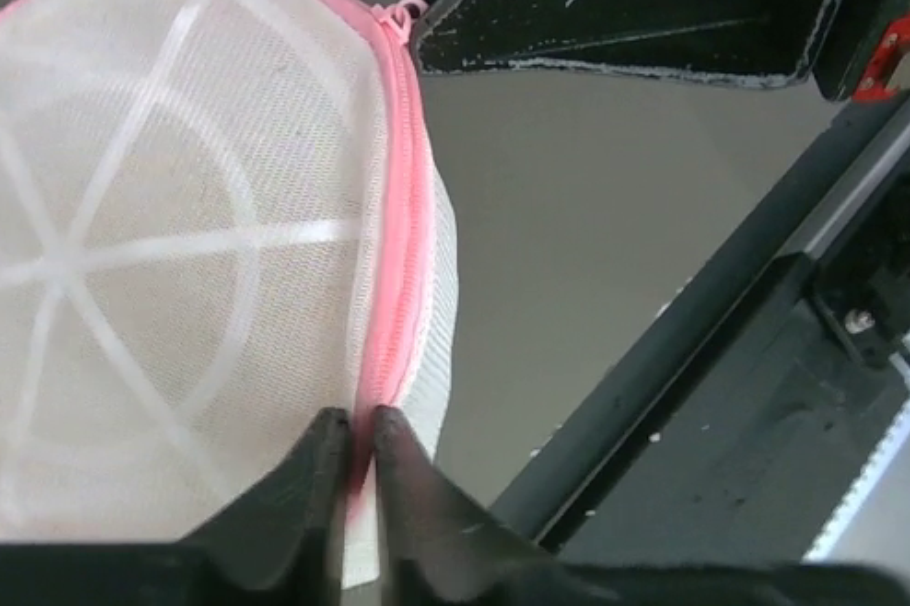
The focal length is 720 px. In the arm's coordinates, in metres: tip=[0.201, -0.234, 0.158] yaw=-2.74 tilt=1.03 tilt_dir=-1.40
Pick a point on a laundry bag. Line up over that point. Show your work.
Laundry bag: at (166, 231)
Where the gripper would land: (358, 425)
Offset right in the picture ≈ -0.039 m
Offset up in the picture ≈ 0.041 m
Picture right, in the arm's axes = (cos(yaw), sin(yaw)) = (cos(-2.74), sin(-2.74)) = (-0.920, -0.391)
Picture up, in the arm's axes = (-sin(yaw), cos(yaw)) = (0.391, -0.920)
Move = offset right × picture right + offset up × picture up = -0.039 × (-0.920, -0.391) + 0.041 × (0.391, -0.920) = (0.052, -0.022) m
Target = tip + move = (0.201, -0.234) + (0.052, -0.022) = (0.253, -0.256) m
Distance to move = √(0.052² + (-0.022)²) = 0.056 m
Lined up already (within 0.02 m)? 0.056 ≥ 0.02, so no
